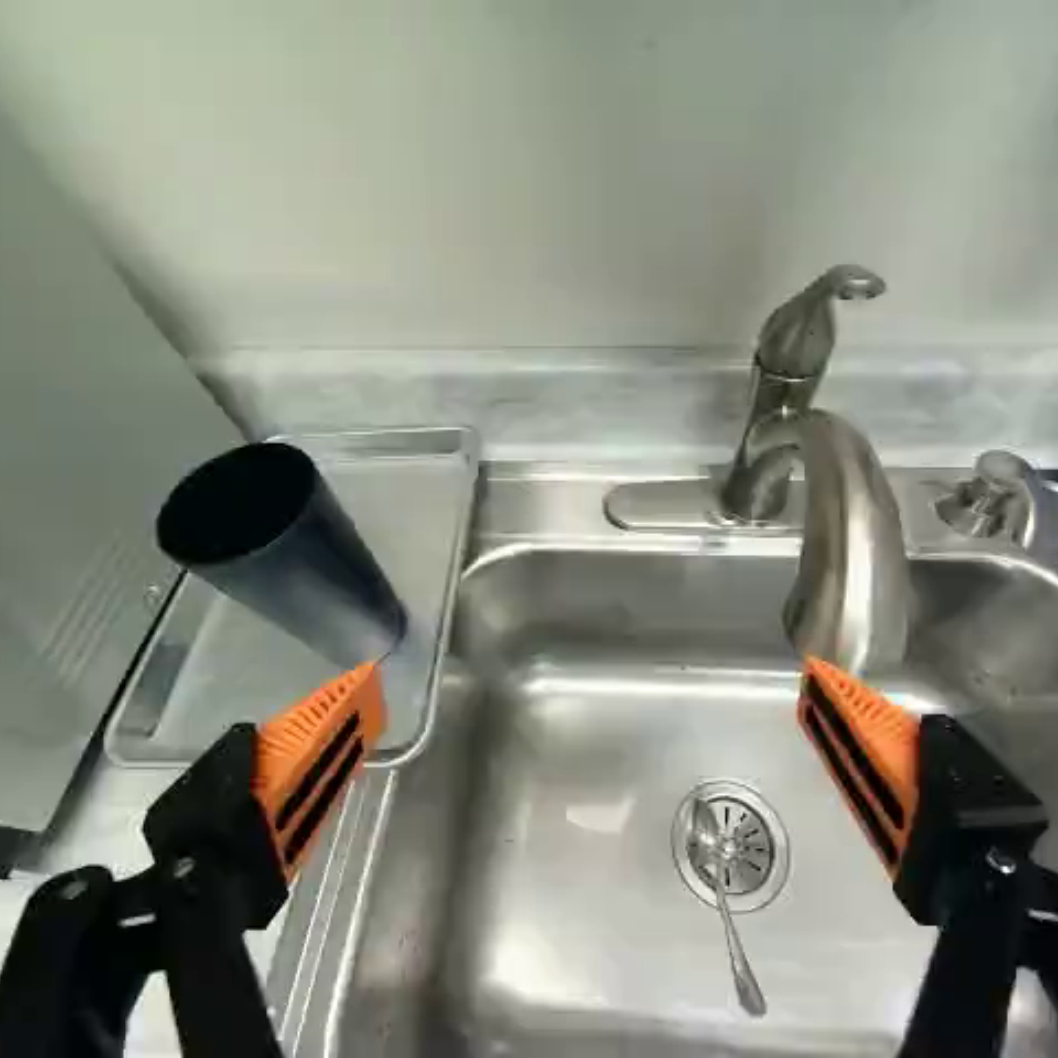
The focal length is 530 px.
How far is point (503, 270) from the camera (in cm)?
42.4
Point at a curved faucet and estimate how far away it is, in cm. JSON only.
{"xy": [851, 552], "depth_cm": 22.0}
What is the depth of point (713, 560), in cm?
46.7
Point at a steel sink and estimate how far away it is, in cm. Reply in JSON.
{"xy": [591, 951], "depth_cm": 47.2}
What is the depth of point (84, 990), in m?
0.088
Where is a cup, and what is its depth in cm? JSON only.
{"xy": [303, 569], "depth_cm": 29.8}
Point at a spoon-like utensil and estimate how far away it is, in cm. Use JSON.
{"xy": [737, 951], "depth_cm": 47.1}
